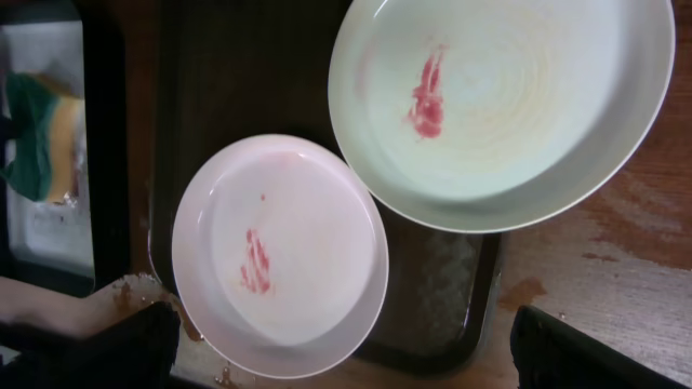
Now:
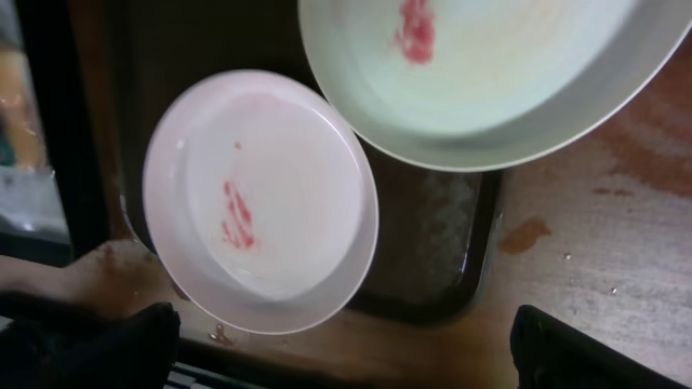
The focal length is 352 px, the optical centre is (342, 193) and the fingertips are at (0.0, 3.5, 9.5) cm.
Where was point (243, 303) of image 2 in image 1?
[253, 345]
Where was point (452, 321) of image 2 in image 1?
[453, 374]
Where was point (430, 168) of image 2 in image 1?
[436, 228]
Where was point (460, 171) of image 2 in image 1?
[463, 232]
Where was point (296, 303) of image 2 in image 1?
[304, 349]
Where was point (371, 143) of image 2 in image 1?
[384, 203]
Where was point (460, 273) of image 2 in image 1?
[462, 328]
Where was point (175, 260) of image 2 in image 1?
[193, 300]
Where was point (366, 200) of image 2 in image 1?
[377, 254]
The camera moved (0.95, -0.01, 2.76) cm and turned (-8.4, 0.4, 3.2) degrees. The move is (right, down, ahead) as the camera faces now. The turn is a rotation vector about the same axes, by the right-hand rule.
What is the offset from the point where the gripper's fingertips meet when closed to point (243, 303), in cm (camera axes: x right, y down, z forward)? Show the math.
In image 1: (253, 345)
Lens distortion: small
Corrected for the turn = (253, 345) rotated by (8.4, -0.4, -3.2) degrees = (262, 292)
Shift in x = 262 − 243 = 19 px
Pixels from centre = 262 − 342 = -80 px
Depth = (focal length × move right − pixels from centre × move ahead) ÷ shift = (352 × 0.95 − (-80) × 2.76) ÷ 19 = (334.4 − (-220.8)) ÷ 19 = 555.2 ÷ 19 = 29.2 cm
Right of the camera = (x − centre x) × depth ÷ focal length = (243 − 342) × 29.2 ÷ 352 = -8.2 cm
Down from the camera = (y − centre y) × depth ÷ focal length = (303 − 193) × 29.2 ÷ 352 = 9.1 cm
From the fingertips = (right, down, depth) − fingertips = (-8.2, 9.1, 29.2) − (0.0, 3.5, 9.5) = (-8.2, 5.6, 19.7) cm
Between the fingers? no
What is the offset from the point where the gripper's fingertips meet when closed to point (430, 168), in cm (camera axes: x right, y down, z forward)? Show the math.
In image 1: (436, 228)
Lens distortion: small
Corrected for the turn = (436, 228) rotated by (8.4, -0.4, -3.2) degrees = (433, 171)
Shift in x = 433 − 430 = 3 px, too small to triangulate
Depth by eye ≈ 21.3 cm
Right of the camera = (x − centre x) × depth ÷ focal length = (430 − 342) × 21.3 ÷ 352 = 5.3 cm
Down from the camera = (y − centre y) × depth ÷ focal length = (168 − 193) × 21.3 ÷ 352 = -1.5 cm
From the fingertips = (right, down, depth) − fingertips = (5.3, -1.5, 21.3) − (0.0, 3.5, 9.5) = (5.3, -5.0, 11.8) cm
Between the fingers? no
